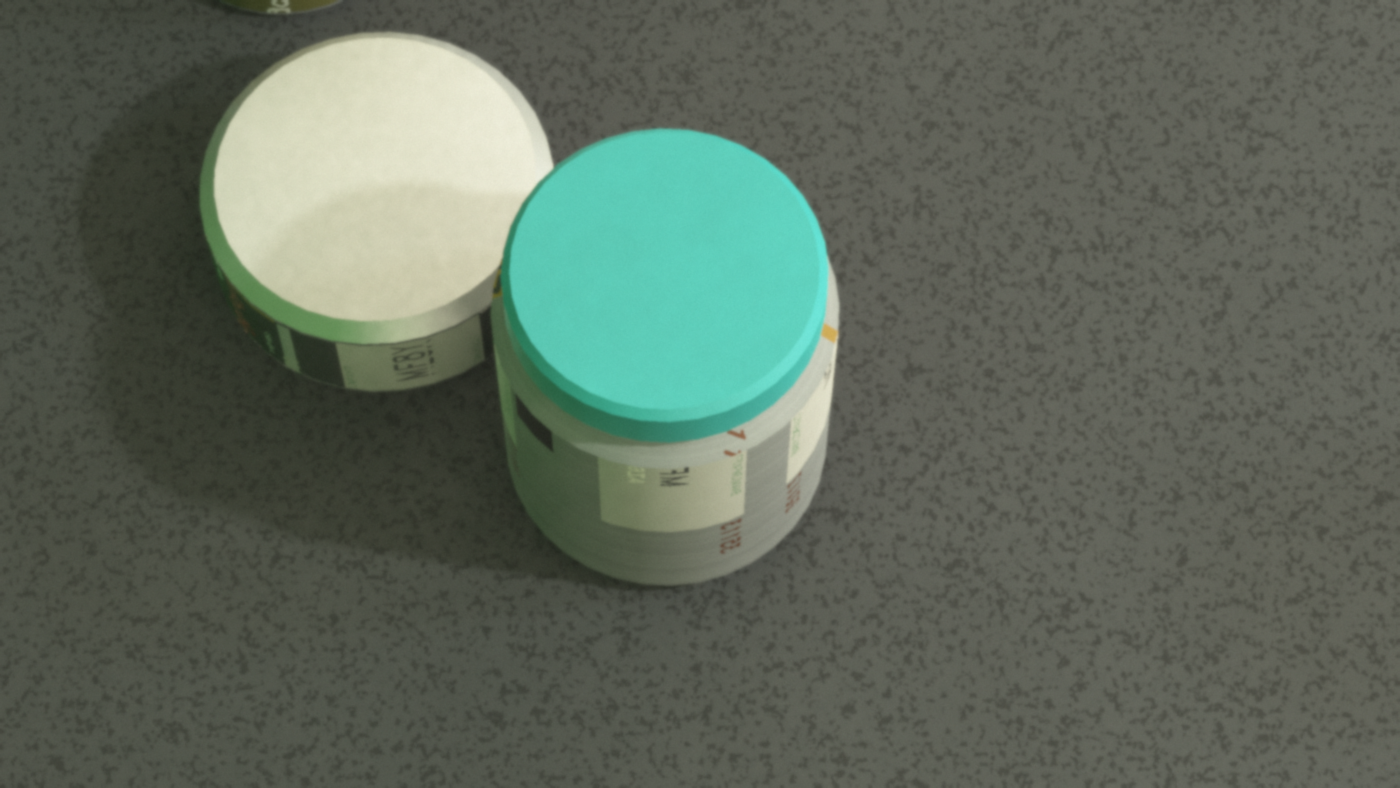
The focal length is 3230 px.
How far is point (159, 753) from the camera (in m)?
0.750
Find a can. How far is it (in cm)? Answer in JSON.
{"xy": [370, 207], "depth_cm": 77.0}
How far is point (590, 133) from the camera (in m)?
0.819
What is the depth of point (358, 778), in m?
0.748
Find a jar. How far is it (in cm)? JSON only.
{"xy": [665, 355], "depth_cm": 68.8}
